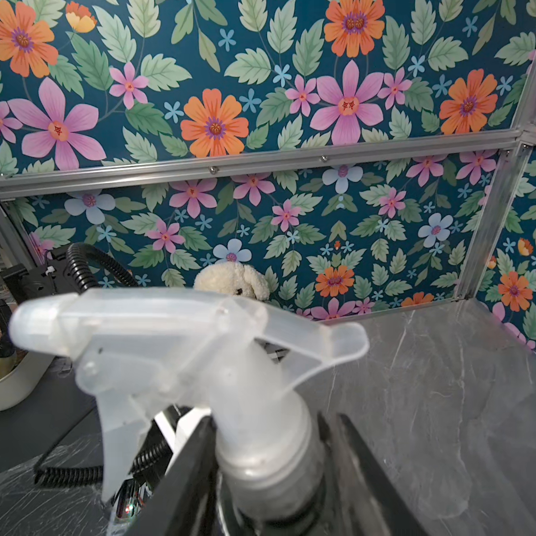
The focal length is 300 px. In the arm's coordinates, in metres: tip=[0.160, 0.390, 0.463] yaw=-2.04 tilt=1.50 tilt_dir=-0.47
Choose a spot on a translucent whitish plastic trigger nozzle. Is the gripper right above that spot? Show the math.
Translucent whitish plastic trigger nozzle: pixel (176, 334)
Where the gripper would land: (268, 432)
Error right in the picture ≈ -0.023 m
Error up in the picture ≈ 0.002 m
Picture right, in the arm's axes = (cos(yaw), sin(yaw)) = (cos(-2.04), sin(-2.04)) = (-0.452, -0.892)
Picture up, in the arm's axes = (-sin(yaw), cos(yaw)) = (0.892, -0.452)
Move = error right × picture right + error up × picture up = -0.023 × (-0.452, -0.892) + 0.002 × (0.892, -0.452) = (0.012, 0.020) m
Goal = tip + move = (0.160, 0.390) + (0.012, 0.020) = (0.172, 0.410) m
Length of the move = √(0.012² + 0.020²) = 0.023 m
Lined up (within 0.02 m)? 0.023 ≥ 0.02, so no
